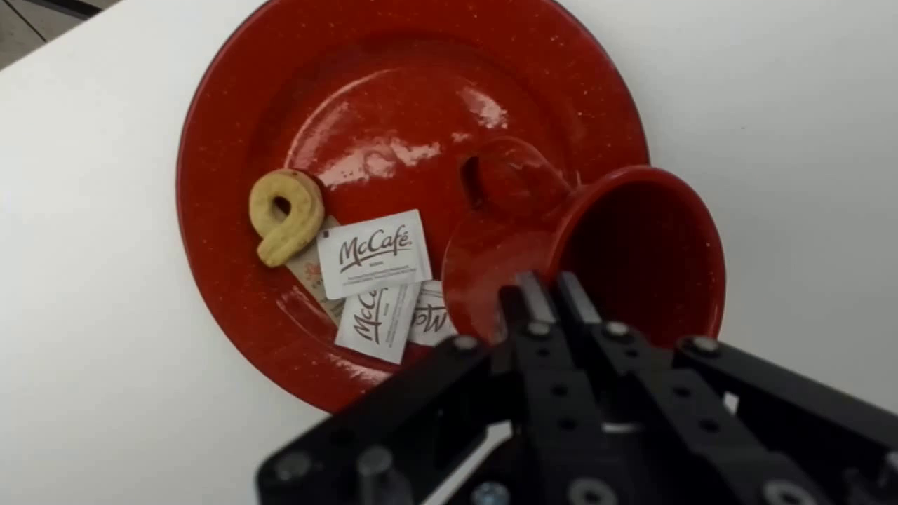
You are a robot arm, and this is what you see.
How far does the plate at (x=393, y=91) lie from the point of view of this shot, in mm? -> 286
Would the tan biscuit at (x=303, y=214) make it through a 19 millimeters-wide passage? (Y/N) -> N
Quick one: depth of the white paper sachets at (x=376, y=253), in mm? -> 300
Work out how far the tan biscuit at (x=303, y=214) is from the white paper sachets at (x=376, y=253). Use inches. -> 1.8
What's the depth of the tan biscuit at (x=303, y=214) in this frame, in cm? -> 29.1
